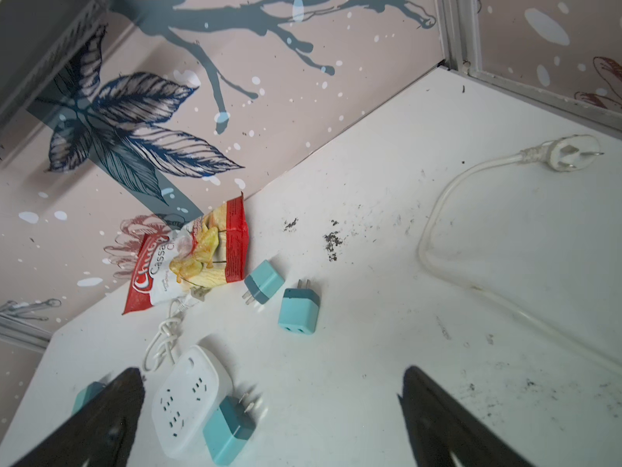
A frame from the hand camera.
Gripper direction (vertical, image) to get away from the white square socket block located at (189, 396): up.
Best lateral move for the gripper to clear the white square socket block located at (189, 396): right.
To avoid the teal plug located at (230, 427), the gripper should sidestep right.
